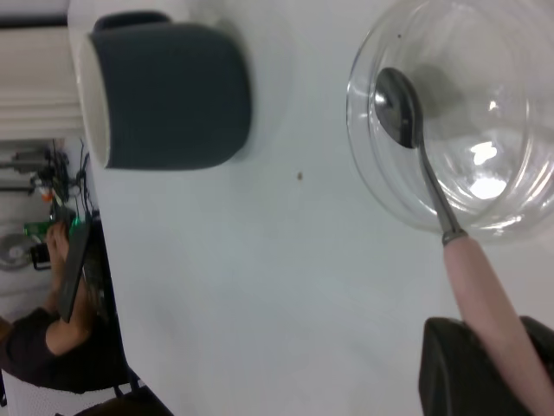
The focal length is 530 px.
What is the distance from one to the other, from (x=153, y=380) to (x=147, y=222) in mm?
245

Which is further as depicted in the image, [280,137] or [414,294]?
[280,137]

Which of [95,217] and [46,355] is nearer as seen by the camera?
[95,217]

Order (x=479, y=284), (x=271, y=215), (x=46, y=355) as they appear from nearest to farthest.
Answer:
1. (x=479, y=284)
2. (x=271, y=215)
3. (x=46, y=355)

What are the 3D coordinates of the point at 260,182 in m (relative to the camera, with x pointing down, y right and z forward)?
(-0.019, -0.008, 0.336)

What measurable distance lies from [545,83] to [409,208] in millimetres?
75

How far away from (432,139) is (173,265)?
388 millimetres

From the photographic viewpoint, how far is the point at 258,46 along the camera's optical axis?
30.6 centimetres

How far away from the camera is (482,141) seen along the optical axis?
182mm

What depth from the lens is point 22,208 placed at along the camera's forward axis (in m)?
2.516

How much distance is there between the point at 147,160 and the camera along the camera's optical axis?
0.309 metres

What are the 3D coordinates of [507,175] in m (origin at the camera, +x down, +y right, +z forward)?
(-0.012, 0.078, 0.175)

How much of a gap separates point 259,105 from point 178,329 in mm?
325

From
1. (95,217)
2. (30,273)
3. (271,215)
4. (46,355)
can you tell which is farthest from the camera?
(30,273)

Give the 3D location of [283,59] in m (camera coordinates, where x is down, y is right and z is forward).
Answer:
(-0.083, 0.006, 0.285)

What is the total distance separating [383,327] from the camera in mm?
249

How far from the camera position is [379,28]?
0.709ft

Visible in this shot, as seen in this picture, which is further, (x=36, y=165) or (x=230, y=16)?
(x=36, y=165)

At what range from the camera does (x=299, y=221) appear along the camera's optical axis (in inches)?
11.86

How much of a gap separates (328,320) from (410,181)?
0.108 meters

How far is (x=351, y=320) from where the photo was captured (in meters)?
0.272

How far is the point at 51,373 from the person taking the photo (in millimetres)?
1651

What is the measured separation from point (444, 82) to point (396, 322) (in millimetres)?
109
